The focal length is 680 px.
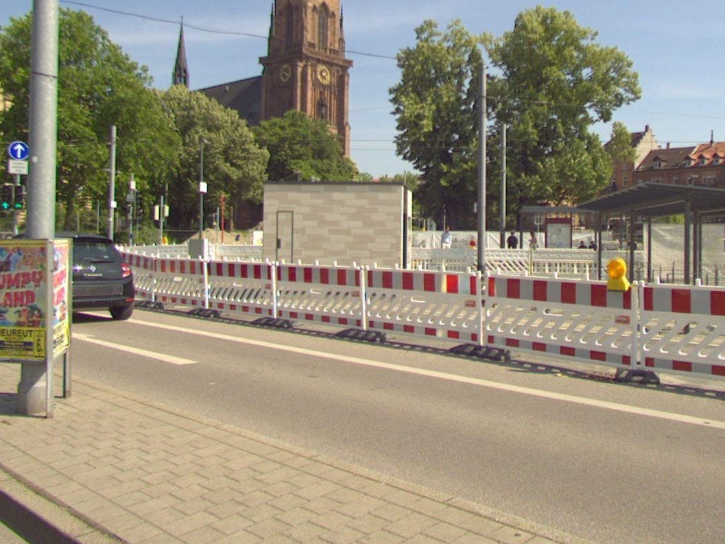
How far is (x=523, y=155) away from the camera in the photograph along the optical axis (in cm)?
5855

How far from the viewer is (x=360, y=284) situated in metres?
10.6

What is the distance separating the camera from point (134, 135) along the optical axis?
2386 inches

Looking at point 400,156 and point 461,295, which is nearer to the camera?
point 461,295

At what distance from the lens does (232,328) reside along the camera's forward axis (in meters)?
11.8

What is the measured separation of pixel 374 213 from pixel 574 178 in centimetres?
3821

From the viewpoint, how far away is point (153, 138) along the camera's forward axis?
61.8 m

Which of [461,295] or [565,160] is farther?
[565,160]

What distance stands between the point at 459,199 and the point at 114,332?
54891mm

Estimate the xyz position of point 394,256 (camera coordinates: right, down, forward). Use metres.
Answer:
(0.83, -0.38, 17.58)

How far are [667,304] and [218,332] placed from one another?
6919mm

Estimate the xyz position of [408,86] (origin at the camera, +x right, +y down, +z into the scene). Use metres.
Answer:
(4.48, -17.35, 64.76)

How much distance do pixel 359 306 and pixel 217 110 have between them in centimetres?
5721

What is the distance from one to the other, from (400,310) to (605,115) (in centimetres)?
4508

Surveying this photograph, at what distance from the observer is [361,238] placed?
1770 cm

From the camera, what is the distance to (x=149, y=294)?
11386mm

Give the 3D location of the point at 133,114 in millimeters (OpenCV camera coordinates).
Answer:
(-20042, -13430, 60381)

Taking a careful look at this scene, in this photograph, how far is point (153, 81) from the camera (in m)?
63.4

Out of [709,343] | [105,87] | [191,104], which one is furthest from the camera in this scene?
[191,104]

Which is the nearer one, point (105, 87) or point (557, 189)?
point (557, 189)

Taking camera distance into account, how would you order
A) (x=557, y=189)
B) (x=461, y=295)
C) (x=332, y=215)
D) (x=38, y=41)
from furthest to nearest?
(x=557, y=189), (x=332, y=215), (x=461, y=295), (x=38, y=41)

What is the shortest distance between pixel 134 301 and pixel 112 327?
742 mm

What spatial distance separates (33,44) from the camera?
5029 mm
